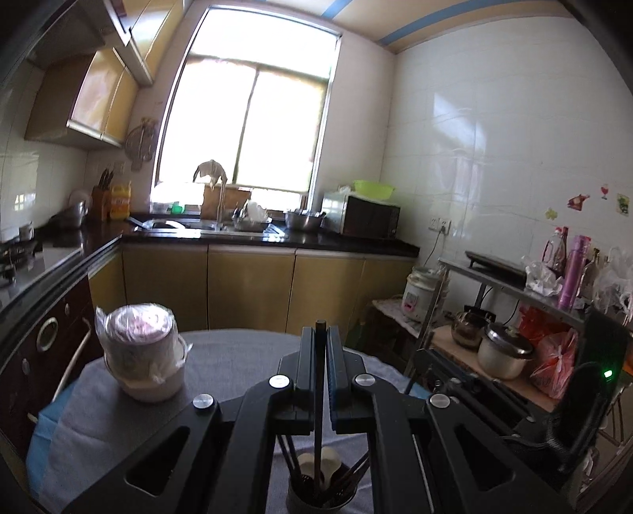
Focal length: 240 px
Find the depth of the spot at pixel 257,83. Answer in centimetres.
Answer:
134 centimetres or so.
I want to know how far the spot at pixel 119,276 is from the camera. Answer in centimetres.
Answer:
81 centimetres from the camera.
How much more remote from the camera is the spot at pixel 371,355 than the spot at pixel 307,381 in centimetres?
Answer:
The spot at pixel 371,355 is 146 centimetres farther back.
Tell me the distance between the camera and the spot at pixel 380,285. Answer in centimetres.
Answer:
Depth: 149 centimetres.
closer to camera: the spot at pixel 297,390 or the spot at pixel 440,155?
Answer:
Looks like the spot at pixel 297,390.
